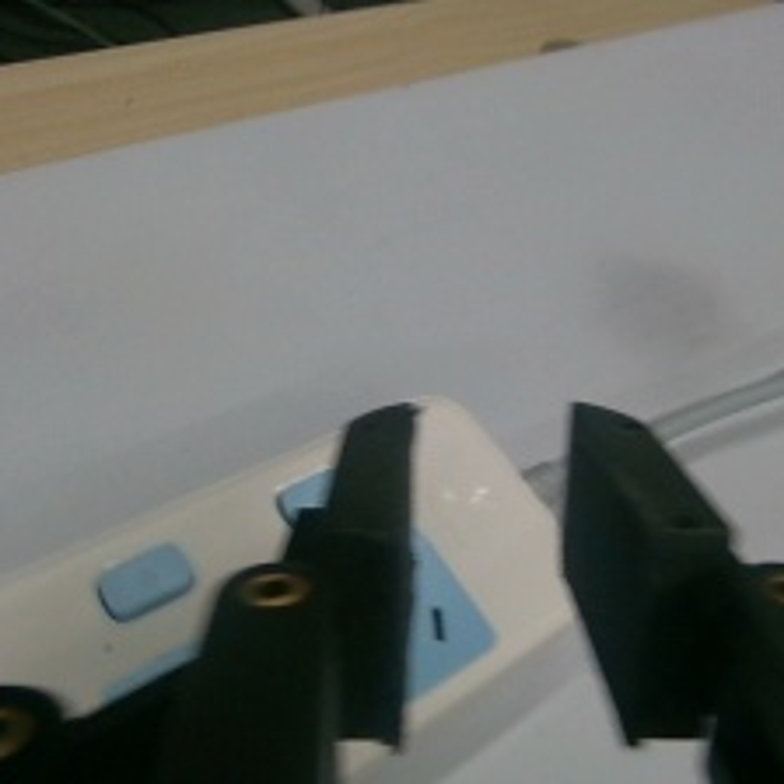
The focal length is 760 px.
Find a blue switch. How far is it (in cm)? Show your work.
Location: (152, 579)
Endpoints: (133, 557), (158, 607)
Size in pixels = sqrt((158 - 133)**2 + (607 - 557)**2) = 56 px
Physical size ~ 1.2 cm
Distance from the camera = focal length * physical size / size in pixels = 760 * 1.2 / 56 = 16.3 cm
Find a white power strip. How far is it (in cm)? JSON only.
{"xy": [82, 624], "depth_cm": 15.0}
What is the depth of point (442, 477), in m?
0.19
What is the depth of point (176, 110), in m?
0.33
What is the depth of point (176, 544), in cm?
16.4
